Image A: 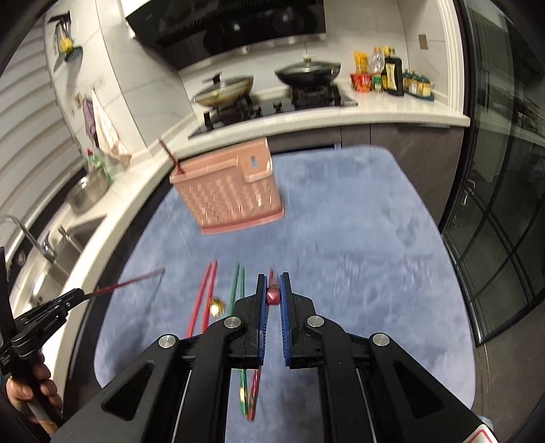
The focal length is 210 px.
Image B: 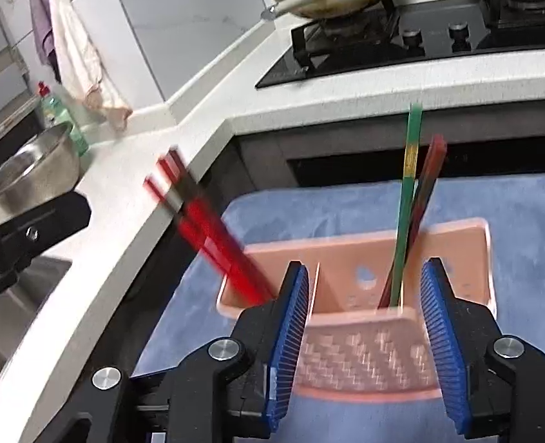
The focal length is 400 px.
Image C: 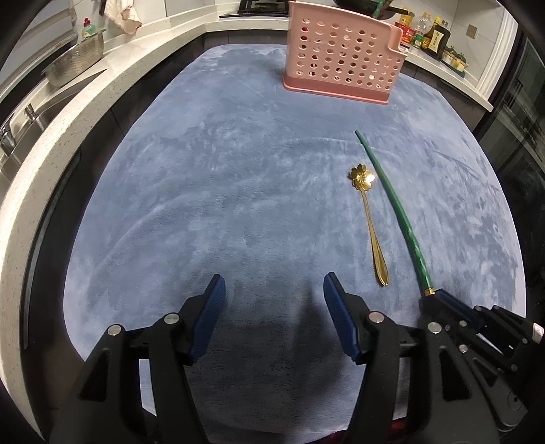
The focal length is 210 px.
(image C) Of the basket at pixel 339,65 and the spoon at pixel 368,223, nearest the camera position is the spoon.
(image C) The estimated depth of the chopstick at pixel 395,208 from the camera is 18.6 centimetres.
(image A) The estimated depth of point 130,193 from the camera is 59.4 centimetres.
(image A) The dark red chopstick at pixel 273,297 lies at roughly 12.0 centimetres from the camera.
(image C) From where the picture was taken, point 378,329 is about 6.7 centimetres away.
